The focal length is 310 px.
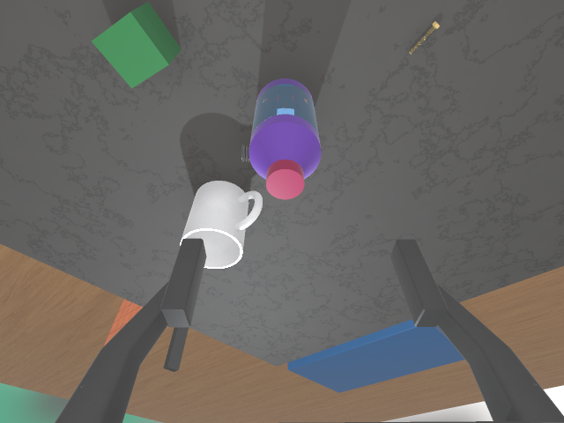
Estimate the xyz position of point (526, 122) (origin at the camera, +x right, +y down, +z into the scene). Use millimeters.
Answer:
(278, -102, 354)

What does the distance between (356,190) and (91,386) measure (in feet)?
1.248

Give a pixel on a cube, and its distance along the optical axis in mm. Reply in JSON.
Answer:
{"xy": [137, 45], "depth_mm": 261}

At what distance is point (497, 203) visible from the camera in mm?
438

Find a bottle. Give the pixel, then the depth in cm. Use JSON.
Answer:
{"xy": [285, 137], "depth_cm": 24.9}

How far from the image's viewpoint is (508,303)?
2183 mm

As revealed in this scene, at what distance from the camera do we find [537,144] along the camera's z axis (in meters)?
0.374

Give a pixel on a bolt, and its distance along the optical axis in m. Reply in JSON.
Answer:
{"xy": [424, 38], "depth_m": 0.292}

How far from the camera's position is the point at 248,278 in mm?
564

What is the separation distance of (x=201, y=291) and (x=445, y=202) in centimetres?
44.4

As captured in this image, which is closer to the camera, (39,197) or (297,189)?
(297,189)

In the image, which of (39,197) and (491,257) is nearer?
(39,197)

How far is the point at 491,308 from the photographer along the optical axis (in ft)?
7.324

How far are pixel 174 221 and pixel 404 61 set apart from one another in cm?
36.1

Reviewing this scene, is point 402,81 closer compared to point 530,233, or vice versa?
point 402,81

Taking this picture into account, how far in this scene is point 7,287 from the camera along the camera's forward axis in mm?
2078

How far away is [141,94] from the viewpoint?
1.099 ft

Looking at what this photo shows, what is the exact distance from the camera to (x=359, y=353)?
1.677 m

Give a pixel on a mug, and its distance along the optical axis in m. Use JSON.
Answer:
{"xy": [224, 217], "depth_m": 0.367}

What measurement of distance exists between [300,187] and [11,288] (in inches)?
104.06

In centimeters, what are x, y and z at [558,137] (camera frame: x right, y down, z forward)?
(32.5, -8.8, 36.7)
